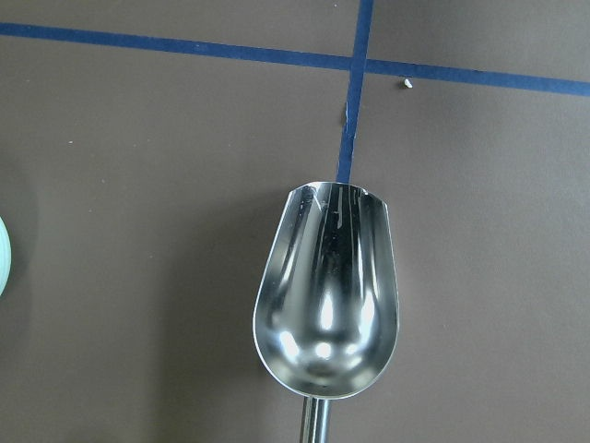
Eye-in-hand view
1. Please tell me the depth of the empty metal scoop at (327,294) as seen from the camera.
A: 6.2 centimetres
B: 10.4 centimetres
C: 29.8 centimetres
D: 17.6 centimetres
C
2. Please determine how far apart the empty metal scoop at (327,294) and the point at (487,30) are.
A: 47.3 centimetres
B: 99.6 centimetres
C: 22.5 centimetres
C
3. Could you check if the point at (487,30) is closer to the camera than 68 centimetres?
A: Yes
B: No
A
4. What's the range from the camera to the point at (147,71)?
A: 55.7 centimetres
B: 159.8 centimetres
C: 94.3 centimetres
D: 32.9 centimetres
D
